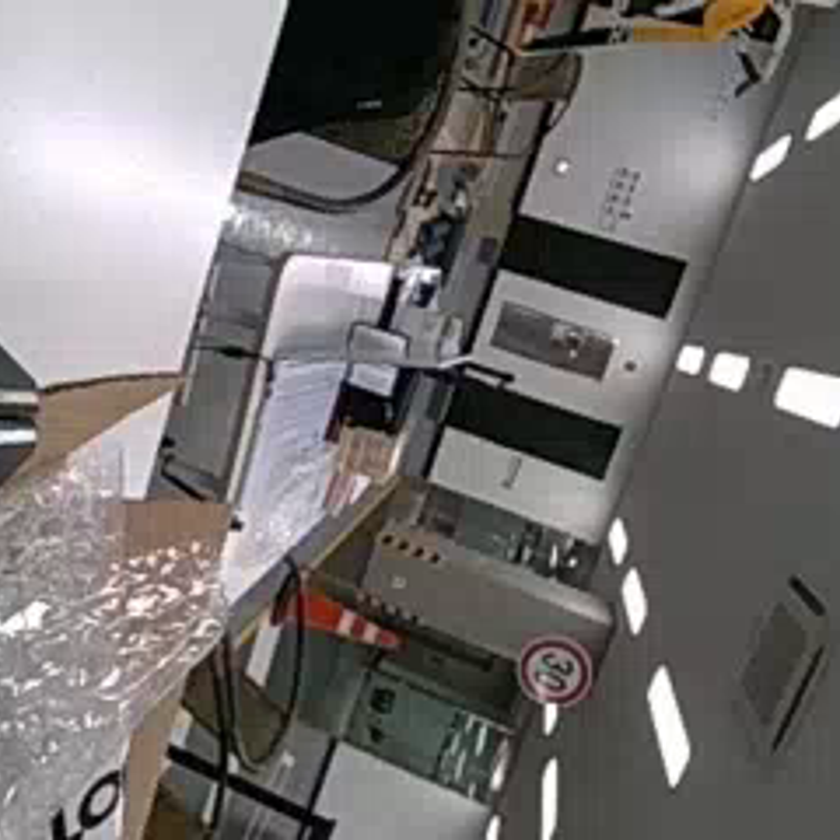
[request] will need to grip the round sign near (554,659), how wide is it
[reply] approximately 44.9 centimeters
